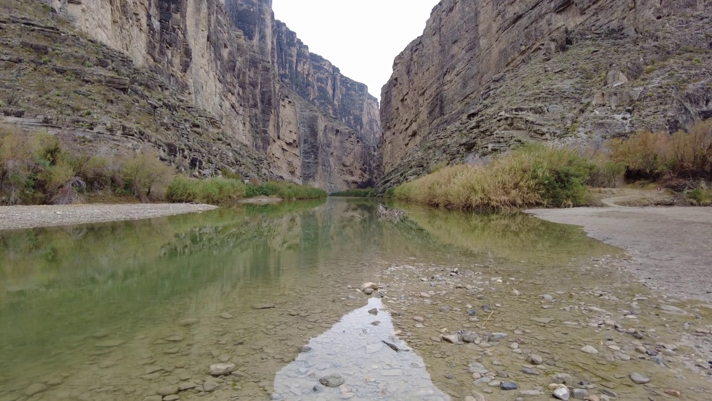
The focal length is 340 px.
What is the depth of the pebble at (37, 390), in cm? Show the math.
Opposite edges: (24, 393), (46, 384)
Actual size ≈ 16.2 cm
Size in pixels = √((46 − 24)² + (393 − 384)²) = 24 px
Depth = focal length × actual size / size in pixels = 340 × 16.2 / 24 = 229.5 cm
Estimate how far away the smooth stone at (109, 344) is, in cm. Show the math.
Opposite edges: (95, 344), (123, 343)
Actual size ≈ 25.7 cm
Size in pixels = √((123 − 95)² + (344 − 343)²) = 28 px
Depth = focal length × actual size / size in pixels = 340 × 25.7 / 28 = 312.1 cm
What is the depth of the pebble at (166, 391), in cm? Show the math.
Opposite edges: (156, 392), (177, 388)
Actual size ≈ 15.1 cm
Size in pixels = √((177 − 156)² + (392 − 388)²) = 21 px
Depth = focal length × actual size / size in pixels = 340 × 15.1 / 21 = 244.5 cm
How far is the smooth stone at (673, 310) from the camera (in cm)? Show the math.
Opposite edges: (659, 307), (687, 312)
Actual size ≈ 28.0 cm
Size in pixels = √((687 − 659)² + (312 − 307)²) = 28 px
Depth = focal length × actual size / size in pixels = 340 × 28.0 / 28 = 340.0 cm
